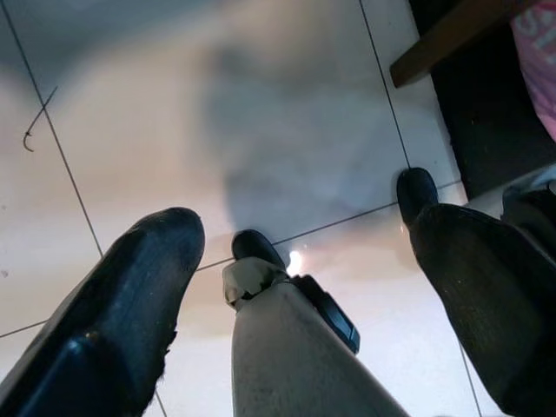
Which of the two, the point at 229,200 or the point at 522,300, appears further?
the point at 229,200

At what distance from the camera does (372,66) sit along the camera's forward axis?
612 millimetres

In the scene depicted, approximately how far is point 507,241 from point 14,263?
70.5 cm

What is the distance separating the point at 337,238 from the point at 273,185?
0.16 meters

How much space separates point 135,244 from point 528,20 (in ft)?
2.17

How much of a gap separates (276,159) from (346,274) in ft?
0.80

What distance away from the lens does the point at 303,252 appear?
652 mm

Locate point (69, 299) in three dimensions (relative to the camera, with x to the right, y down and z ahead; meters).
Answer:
(-0.037, 0.016, 0.061)

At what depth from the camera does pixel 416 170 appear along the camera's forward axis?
64.4 cm

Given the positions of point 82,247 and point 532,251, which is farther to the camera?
point 82,247

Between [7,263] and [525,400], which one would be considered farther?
[7,263]

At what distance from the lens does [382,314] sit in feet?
2.13

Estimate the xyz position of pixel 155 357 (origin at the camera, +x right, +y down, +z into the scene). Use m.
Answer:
(-0.026, 0.030, 0.071)

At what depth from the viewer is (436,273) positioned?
93mm

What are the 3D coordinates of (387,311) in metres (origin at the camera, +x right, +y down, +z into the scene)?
(0.190, 0.190, 0.650)

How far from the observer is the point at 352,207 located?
0.61m

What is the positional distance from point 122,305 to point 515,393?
0.07 m

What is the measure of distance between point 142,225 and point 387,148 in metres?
0.59

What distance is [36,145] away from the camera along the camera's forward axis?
0.57 metres

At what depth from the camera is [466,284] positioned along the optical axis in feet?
0.26

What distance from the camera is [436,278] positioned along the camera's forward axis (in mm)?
93
